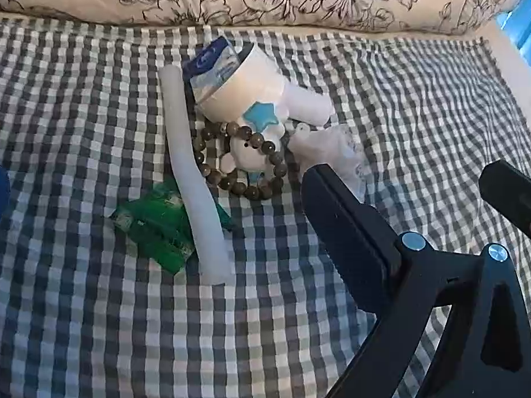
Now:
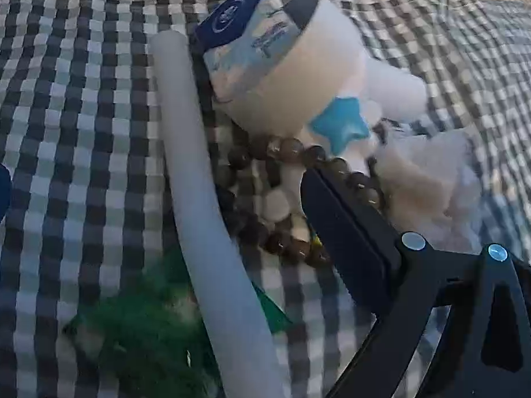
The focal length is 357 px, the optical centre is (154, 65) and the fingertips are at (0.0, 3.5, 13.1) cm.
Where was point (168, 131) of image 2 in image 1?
[169, 121]
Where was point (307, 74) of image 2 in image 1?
[240, 89]
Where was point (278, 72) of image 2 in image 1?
[223, 88]
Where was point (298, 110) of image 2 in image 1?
[235, 107]
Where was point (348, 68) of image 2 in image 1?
[266, 88]
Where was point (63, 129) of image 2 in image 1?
[109, 117]
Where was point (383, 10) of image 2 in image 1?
[317, 54]
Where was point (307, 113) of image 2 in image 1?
[240, 109]
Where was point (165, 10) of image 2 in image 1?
[169, 52]
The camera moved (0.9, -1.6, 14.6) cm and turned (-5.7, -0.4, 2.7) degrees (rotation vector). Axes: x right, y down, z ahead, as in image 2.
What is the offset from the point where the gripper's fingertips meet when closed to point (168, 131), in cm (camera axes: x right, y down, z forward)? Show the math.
Match in image 1: (169, 121)
Lens distortion: small
With the camera's turn undone = (169, 121) rotated by (5.7, 0.4, -2.7) degrees = (173, 84)
Shift in y = 84 - 131 = -47 px
Pixels from centre = 84 - 65 = 19 px
Depth = (focal length * move down - pixels from centre * move ahead) / shift = (357 * (-1.6) - 19 * 14.6) / (-47) = (-571.2 - 277.4) / (-47) = -848.6 / (-47) = 18.1 cm
Right of the camera = (x - centre x) * depth / focal length = (168 - 154) * 18.1 / 357 = 0.7 cm
Down from the camera = (y - centre y) * depth / focal length = (131 - 65) * 18.1 / 357 = 3.3 cm
From the fingertips = (right, down, depth) - fingertips = (0.7, 3.3, 18.1) - (0.0, 3.5, 13.1) = (0.7, -0.2, 5.0) cm
Would the fingertips close on that exact spot? no
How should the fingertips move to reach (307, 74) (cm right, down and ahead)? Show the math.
Match in image 1: (240, 89)
Lens distortion: too large to triangulate
Estimated depth: about 13.6 cm
Right of the camera: about 6.2 cm
Down from the camera: about 0.4 cm
From the fingertips = (right, down, depth) - fingertips = (6.2, 0.4, 13.6) - (0.0, 3.5, 13.1) = (6.2, -3.1, 0.5) cm
Would the fingertips close on that exact spot? no
